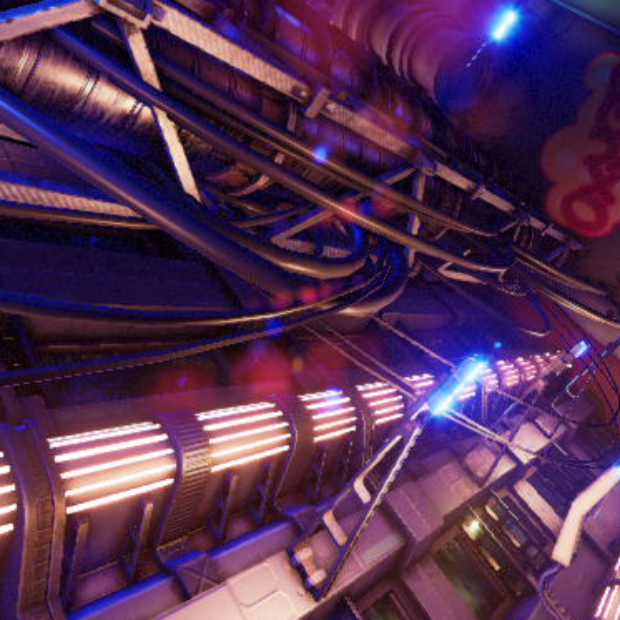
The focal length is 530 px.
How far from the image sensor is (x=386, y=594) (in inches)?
302

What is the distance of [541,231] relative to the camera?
1364 cm

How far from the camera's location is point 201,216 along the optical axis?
4.43m

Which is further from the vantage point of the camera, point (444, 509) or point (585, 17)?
point (585, 17)

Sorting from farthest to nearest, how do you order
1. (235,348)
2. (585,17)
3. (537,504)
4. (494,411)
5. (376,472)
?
(585,17), (494,411), (537,504), (235,348), (376,472)

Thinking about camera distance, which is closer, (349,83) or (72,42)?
(72,42)

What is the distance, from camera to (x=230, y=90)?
17.8 feet

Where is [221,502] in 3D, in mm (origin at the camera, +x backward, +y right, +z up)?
(-6409, -999, -2175)

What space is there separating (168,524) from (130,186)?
3800 mm

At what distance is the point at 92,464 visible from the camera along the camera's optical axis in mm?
5083

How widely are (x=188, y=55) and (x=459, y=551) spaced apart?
8.79 metres

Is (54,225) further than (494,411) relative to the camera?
No

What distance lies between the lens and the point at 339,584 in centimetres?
646

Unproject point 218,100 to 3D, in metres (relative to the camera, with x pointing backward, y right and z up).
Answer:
(-4.67, -0.82, 1.91)

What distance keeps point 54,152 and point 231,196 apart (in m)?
3.16

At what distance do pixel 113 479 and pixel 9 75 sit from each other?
141 inches

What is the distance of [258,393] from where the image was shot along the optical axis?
8.28 m

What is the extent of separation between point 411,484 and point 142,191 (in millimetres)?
6637

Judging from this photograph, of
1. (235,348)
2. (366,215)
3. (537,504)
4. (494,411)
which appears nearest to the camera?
(366,215)

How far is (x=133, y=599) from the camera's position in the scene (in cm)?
530

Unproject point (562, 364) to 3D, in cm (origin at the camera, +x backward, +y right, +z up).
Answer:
(-907, 432, -89)

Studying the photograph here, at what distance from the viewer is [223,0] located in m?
7.17

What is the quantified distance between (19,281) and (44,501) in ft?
11.6
